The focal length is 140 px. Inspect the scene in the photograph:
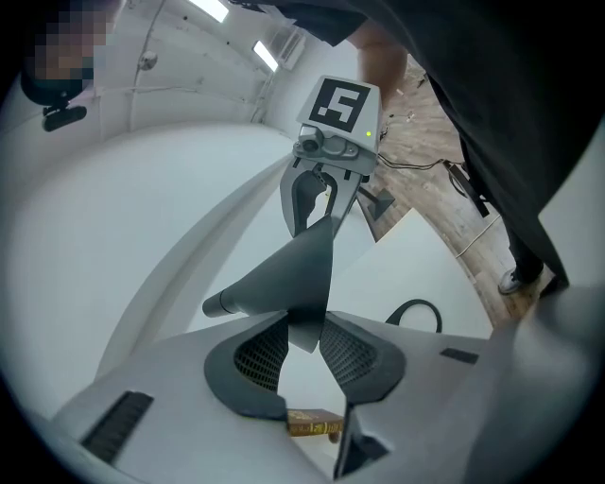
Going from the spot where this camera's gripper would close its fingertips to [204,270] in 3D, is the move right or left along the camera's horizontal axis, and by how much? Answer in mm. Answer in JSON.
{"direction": "left", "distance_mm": 448}

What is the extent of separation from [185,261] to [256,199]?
0.708 metres

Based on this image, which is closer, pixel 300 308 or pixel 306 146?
pixel 300 308

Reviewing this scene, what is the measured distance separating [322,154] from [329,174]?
0.98 inches

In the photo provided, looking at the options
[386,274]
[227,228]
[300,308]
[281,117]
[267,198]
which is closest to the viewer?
[300,308]

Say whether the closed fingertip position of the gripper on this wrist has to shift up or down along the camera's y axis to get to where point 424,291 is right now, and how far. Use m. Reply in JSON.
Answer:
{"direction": "down", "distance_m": 0.086}

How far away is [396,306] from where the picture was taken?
37.5 centimetres

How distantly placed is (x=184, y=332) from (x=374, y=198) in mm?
2368

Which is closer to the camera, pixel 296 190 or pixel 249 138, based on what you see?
pixel 296 190

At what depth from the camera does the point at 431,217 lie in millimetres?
1034

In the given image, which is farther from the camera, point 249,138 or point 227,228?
point 249,138

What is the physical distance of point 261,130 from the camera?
255.1 centimetres

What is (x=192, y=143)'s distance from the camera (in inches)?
38.41

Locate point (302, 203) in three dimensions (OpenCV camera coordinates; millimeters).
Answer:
(-2, -52, 193)

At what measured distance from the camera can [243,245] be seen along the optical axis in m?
0.746

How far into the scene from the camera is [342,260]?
111.9 centimetres

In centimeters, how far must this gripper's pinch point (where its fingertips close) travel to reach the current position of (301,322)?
1.8

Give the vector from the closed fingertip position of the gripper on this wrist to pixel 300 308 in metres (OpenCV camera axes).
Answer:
(-0.011, 0.002, 0.001)

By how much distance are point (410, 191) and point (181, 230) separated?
6.579 ft

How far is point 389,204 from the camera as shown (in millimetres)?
1650

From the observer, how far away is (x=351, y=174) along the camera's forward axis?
15.1 cm

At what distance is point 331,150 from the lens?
0.142 metres

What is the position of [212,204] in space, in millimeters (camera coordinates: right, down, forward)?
(-445, -180, 618)

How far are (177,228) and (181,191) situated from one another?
26.9cm

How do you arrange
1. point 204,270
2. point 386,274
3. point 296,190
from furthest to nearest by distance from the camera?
point 204,270, point 386,274, point 296,190

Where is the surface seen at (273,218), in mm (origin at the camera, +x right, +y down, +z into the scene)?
(-214, -163, 1013)

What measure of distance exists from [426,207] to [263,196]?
153.9cm
